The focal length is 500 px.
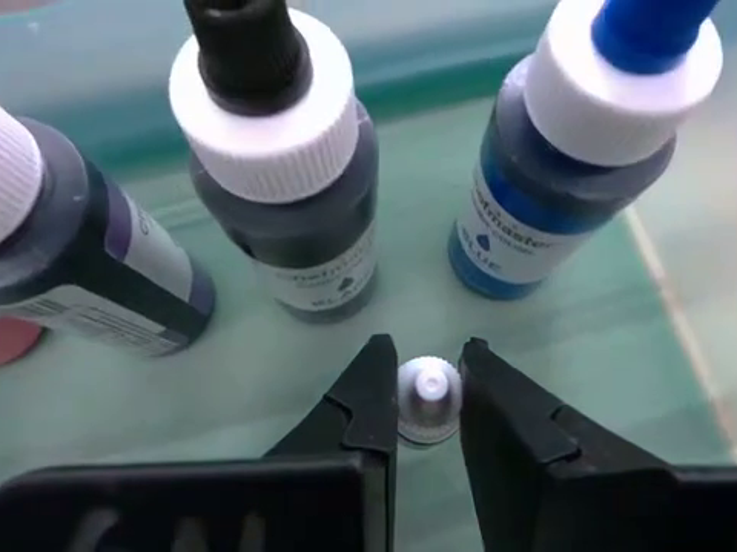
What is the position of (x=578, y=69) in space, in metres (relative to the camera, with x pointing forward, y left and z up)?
(0.073, -0.032, 0.031)

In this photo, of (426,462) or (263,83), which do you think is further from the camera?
(426,462)

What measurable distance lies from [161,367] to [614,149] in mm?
138

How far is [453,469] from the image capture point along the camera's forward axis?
14.5cm

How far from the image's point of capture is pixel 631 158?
81 millimetres

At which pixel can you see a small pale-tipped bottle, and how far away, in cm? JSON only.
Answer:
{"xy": [427, 394], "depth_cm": 9.4}

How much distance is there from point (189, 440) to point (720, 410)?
163mm

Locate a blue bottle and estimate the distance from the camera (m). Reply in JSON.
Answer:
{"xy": [585, 146], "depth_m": 0.080}

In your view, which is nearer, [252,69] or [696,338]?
[252,69]

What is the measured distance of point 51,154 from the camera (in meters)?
0.09

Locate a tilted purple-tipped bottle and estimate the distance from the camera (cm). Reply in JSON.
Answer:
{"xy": [14, 230], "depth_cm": 8.4}

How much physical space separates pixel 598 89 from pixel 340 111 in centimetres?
3.9

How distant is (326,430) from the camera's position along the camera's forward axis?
0.07 m

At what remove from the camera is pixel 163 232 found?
5.03 inches

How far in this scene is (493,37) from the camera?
167mm

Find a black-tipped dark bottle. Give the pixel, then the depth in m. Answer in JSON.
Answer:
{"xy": [281, 154], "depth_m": 0.072}

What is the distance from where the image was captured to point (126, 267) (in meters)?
0.11

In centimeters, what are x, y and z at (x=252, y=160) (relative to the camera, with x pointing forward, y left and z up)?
(7.2, 1.6, 1.7)

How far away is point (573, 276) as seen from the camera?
0.16 metres

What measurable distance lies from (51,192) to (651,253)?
169 mm

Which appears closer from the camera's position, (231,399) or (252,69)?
(252,69)
